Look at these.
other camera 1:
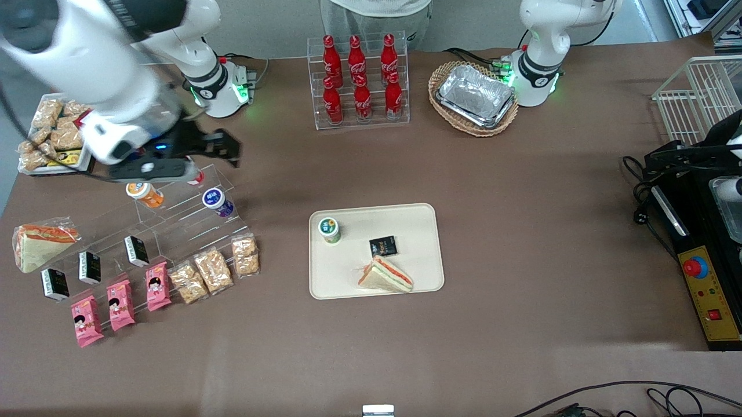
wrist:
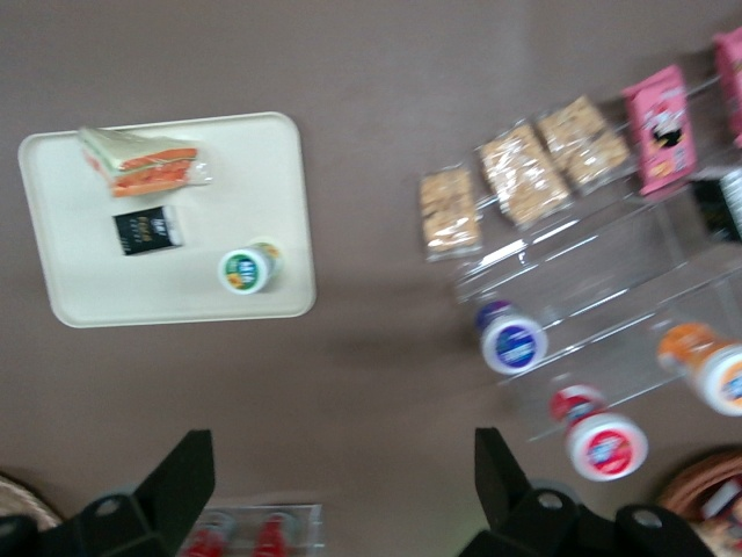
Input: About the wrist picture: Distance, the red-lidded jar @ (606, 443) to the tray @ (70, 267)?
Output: 69.1 cm.
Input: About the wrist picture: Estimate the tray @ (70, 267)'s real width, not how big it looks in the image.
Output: 26.8 cm.
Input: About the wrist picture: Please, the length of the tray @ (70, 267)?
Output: 38.6 cm.
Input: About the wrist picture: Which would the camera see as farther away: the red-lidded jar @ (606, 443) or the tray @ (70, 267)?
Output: The tray.
